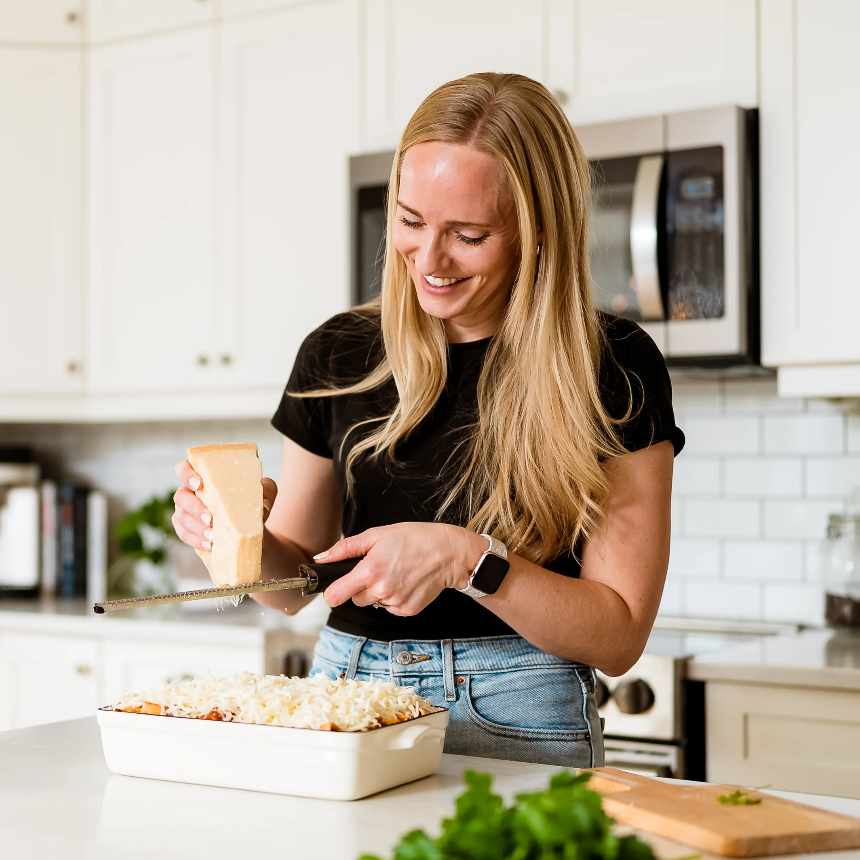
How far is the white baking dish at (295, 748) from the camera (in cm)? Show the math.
Edge pixels: (103, 753), (443, 753)
Actual span: about 29.6 cm
Span in the image = 443 - 103 = 340 px
Focal length: about 1110 px
Depth = focal length * actual span / span in the image = 1110 * 29.6 / 340 = 96.6 cm
